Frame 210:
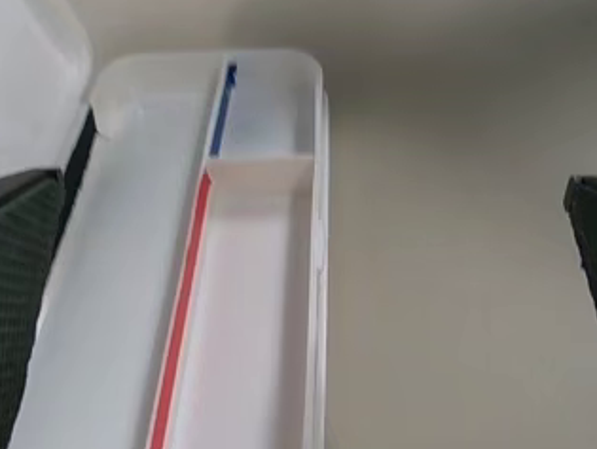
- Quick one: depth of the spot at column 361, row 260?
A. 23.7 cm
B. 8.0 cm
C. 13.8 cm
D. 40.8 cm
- A. 23.7 cm
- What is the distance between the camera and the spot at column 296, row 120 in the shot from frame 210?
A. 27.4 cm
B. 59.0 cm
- A. 27.4 cm
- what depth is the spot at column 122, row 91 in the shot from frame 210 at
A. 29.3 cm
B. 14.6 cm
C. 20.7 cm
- A. 29.3 cm
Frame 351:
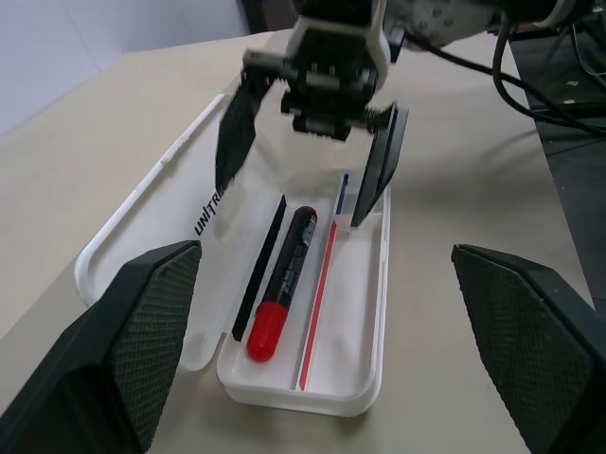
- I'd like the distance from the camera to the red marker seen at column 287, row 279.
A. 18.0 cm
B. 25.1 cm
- B. 25.1 cm
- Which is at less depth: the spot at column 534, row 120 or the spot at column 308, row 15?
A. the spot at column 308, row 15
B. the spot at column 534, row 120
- A. the spot at column 308, row 15
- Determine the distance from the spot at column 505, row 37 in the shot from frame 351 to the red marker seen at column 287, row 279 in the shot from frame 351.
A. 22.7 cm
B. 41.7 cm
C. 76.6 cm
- A. 22.7 cm
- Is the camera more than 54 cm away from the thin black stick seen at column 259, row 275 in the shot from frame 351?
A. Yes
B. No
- B. No
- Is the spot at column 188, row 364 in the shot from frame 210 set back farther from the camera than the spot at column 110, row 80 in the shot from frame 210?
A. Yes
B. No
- B. No
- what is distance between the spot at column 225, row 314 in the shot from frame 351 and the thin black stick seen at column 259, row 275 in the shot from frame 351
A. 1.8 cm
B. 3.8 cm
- B. 3.8 cm
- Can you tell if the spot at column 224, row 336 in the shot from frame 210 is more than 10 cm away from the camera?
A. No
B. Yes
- B. Yes
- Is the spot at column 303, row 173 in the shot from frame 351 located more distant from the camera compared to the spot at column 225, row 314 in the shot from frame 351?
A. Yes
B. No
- A. Yes
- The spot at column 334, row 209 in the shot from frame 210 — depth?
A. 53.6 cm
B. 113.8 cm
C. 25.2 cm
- C. 25.2 cm
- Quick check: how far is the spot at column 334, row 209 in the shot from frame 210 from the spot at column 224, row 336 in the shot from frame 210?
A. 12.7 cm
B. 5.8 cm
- B. 5.8 cm
